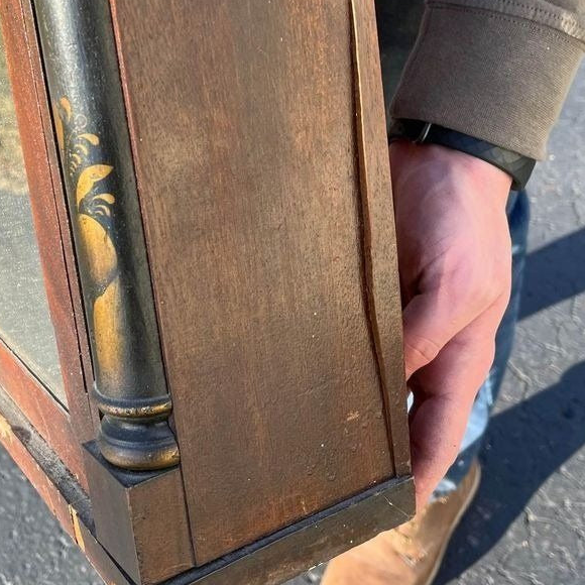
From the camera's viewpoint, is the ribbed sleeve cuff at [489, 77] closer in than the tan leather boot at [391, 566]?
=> yes
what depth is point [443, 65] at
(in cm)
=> 92.6 centimetres
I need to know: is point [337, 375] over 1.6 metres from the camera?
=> no
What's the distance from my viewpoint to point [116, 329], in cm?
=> 76.3 centimetres
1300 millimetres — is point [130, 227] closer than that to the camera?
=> yes
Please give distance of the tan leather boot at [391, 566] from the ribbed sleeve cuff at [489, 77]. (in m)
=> 0.681 metres
